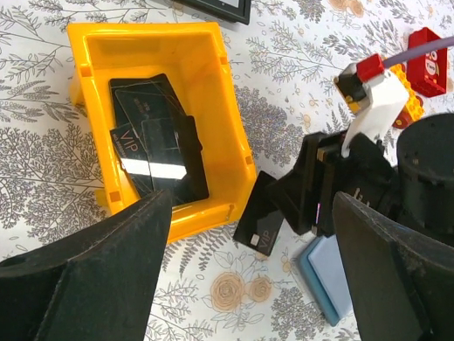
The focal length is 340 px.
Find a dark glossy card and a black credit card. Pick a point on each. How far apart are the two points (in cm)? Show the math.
Dark glossy card: pixel (133, 155), depth ≈ 31.4 cm
Black credit card: pixel (260, 220), depth ≈ 38.8 cm
Gap in the image plane ≈ 13.9 cm
Depth gap = 38.8 - 31.4 = 7.4 cm
Straight-line distance = sqrt(gap in the image plane^2 + depth gap^2) = sqrt(13.9^2 + 7.4^2) = 15.7 cm
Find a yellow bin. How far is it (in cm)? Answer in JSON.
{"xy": [187, 52], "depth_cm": 32.1}
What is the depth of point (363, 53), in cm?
51.8
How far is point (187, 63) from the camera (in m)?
0.339
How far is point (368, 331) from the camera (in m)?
0.104
